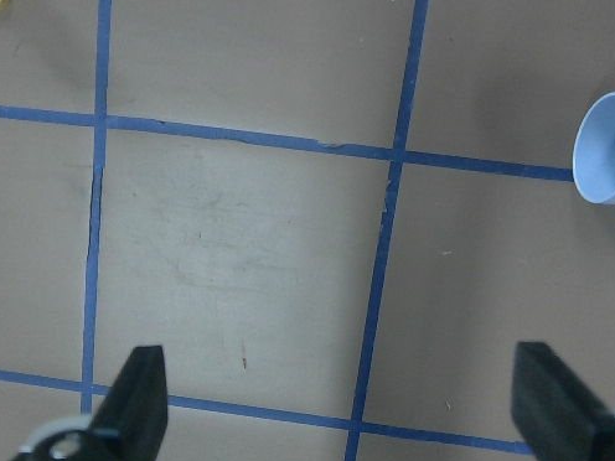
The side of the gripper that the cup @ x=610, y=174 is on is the right.
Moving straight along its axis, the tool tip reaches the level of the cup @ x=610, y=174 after 278mm.
